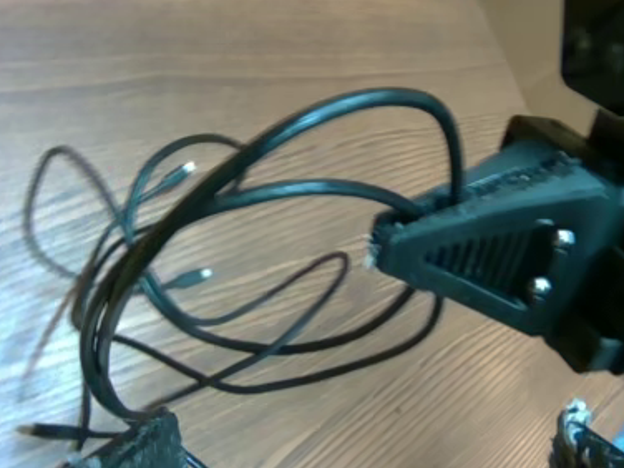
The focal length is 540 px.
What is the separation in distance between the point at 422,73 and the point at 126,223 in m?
0.51

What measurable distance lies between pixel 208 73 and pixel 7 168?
0.737ft

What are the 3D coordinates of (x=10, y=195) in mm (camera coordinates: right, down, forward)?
(-239, -31, 461)

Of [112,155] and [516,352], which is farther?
[516,352]

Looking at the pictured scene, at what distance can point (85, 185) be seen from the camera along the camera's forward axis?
1.618ft

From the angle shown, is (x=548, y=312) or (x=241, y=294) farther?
(x=241, y=294)

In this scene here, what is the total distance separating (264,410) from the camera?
50.8cm

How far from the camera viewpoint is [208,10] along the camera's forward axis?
62.8cm

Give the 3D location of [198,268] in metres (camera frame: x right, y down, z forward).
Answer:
(-0.105, 0.032, 0.522)

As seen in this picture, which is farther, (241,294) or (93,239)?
(241,294)

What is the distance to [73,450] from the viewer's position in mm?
423

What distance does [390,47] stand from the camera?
2.586ft

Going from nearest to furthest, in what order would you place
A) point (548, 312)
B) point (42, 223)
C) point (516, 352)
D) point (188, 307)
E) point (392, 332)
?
1. point (548, 312)
2. point (42, 223)
3. point (188, 307)
4. point (392, 332)
5. point (516, 352)

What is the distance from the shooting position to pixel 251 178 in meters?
0.58

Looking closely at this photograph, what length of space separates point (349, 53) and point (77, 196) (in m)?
0.41

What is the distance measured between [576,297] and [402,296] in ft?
1.42

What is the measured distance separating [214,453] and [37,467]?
0.13 meters

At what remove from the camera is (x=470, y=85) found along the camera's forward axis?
0.87 metres

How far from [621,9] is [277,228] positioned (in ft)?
1.46

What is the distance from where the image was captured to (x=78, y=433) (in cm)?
42.7

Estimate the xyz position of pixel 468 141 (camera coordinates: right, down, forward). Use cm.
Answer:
(24.3, -14.2, 81.6)

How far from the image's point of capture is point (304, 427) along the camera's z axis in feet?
1.72

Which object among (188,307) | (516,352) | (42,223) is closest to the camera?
(42,223)
